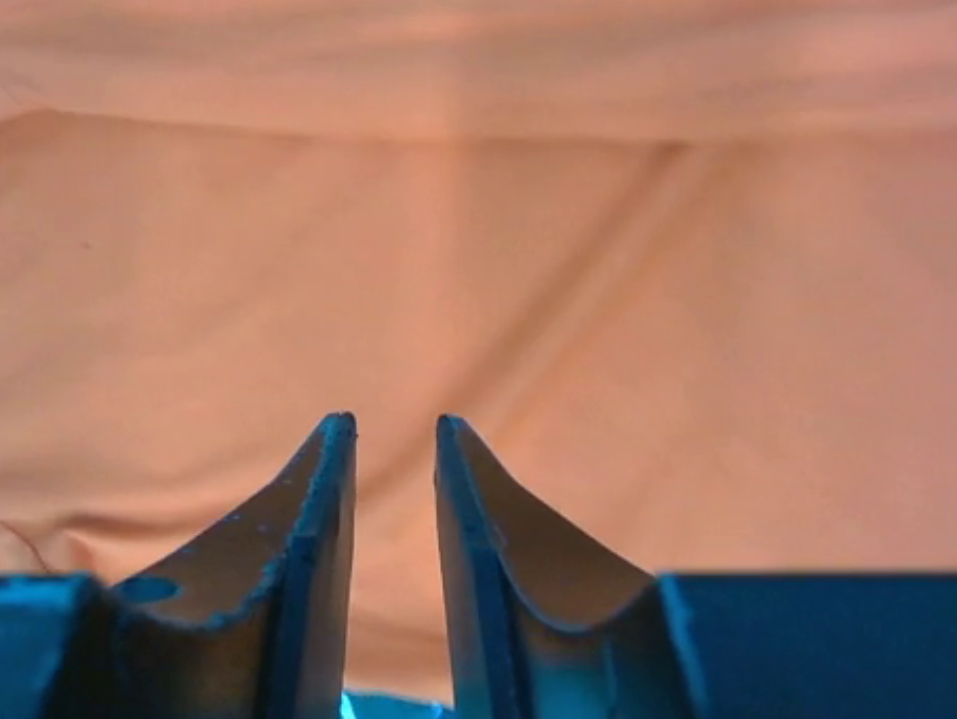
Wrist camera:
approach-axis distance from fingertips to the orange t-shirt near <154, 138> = 0.168 m.
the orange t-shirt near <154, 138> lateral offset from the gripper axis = 0.088 m to the left.
